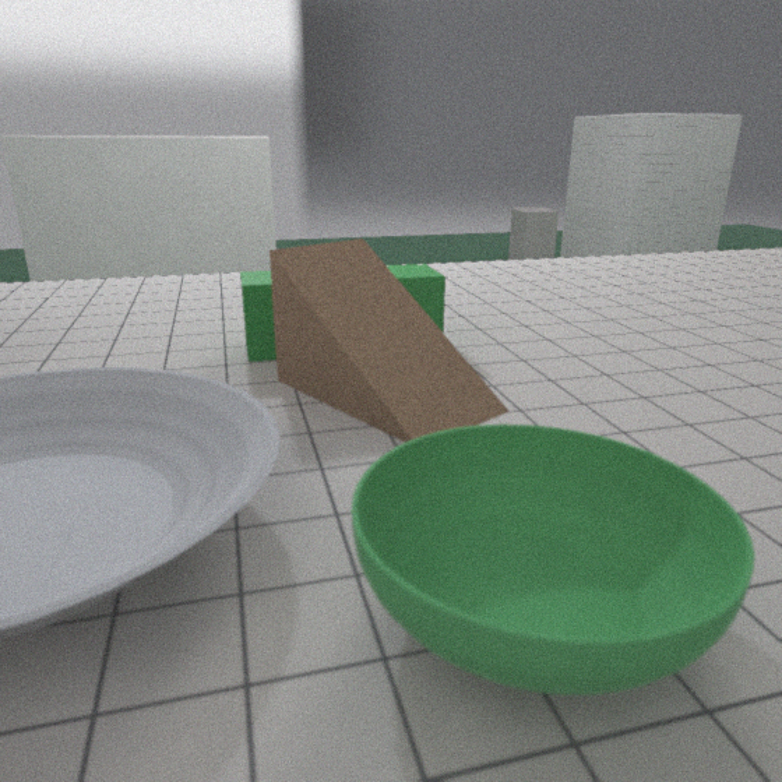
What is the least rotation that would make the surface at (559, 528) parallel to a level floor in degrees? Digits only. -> 32
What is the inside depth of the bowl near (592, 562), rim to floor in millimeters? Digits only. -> 25
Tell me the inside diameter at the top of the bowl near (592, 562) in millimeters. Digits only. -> 83
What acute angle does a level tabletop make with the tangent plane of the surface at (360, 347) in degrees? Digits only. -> 33
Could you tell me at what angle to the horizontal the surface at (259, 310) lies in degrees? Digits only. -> 90
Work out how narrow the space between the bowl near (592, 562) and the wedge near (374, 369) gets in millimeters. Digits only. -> 50
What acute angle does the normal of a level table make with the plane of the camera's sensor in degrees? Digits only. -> 22
